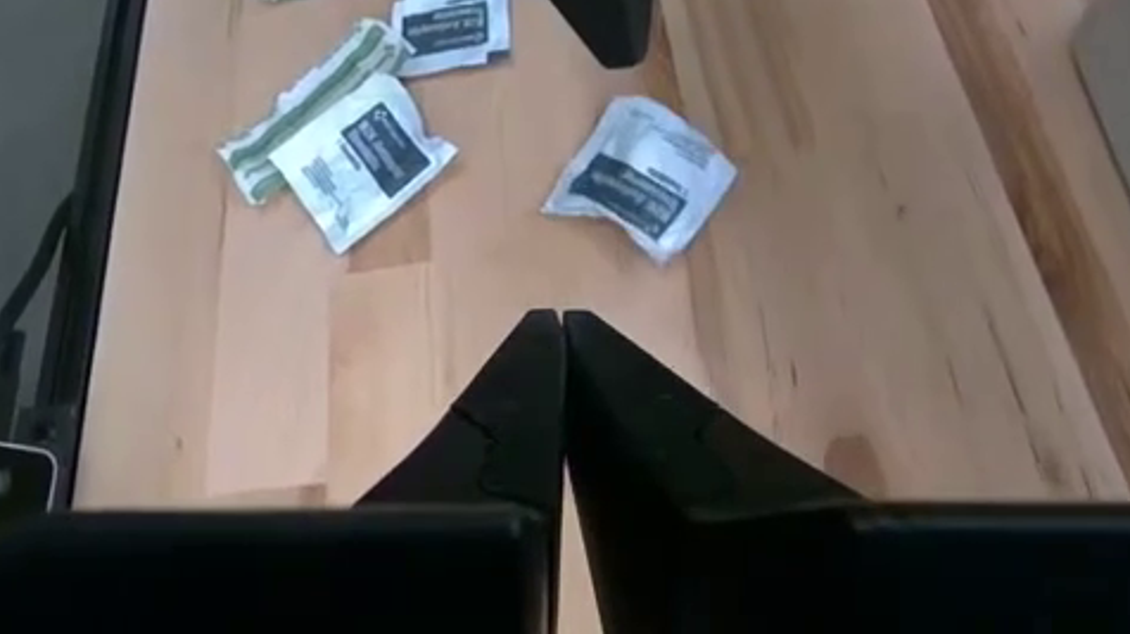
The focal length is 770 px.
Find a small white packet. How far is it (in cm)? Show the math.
Position in the image: (649, 179)
Edge pixels: (584, 145), (702, 226)
Apparent size = √((702 − 584)² + (226 − 145)²) = 143 px
Real size ≈ 4.9 cm
Depth = focal length × real size / apparent size = 770 × 4.9 / 143 = 26.4 cm
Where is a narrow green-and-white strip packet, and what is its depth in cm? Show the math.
Position in the image: (373, 51)
Edge pixels: (236, 180), (397, 36)
Apparent size = √((397 − 236)² + (180 − 36)²) = 216 px
Real size ≈ 8.5 cm
Depth = focal length × real size / apparent size = 770 × 8.5 / 216 = 30.3 cm
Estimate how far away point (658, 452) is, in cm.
6.6
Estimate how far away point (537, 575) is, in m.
0.04
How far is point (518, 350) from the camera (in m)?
0.09
